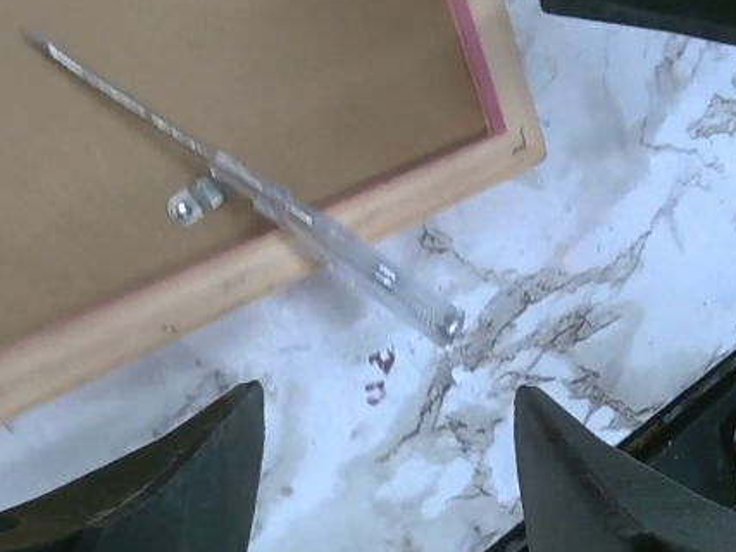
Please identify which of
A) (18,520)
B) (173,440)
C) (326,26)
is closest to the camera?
(18,520)

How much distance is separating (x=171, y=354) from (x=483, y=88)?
13.4 cm

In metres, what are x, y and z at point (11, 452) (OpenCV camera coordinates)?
(-0.096, 0.048, 0.186)

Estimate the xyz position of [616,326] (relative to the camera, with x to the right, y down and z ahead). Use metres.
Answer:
(0.109, 0.022, 0.289)

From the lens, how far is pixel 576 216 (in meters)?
0.28

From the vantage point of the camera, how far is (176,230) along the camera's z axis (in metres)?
0.19

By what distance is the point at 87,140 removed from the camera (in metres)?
0.18

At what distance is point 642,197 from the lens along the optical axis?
29.2 centimetres

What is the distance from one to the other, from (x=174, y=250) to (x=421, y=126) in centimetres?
8.9

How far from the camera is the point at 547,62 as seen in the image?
26.3cm

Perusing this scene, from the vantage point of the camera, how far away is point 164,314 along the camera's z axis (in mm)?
182

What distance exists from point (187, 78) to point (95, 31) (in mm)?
24

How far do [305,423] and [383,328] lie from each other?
42mm

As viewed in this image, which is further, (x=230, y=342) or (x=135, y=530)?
(x=230, y=342)

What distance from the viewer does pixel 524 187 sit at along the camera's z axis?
10.30 inches

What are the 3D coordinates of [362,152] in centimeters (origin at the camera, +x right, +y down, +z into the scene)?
(-0.1, -3.9, 21.7)

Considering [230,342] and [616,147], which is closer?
[230,342]

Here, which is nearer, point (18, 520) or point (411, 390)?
point (18, 520)

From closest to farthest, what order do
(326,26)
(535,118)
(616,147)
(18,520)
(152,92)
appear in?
1. (18,520)
2. (152,92)
3. (326,26)
4. (535,118)
5. (616,147)

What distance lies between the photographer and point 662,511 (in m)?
0.08

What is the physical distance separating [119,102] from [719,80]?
0.882ft

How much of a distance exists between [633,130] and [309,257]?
0.17 meters

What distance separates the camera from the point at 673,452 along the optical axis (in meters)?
0.31
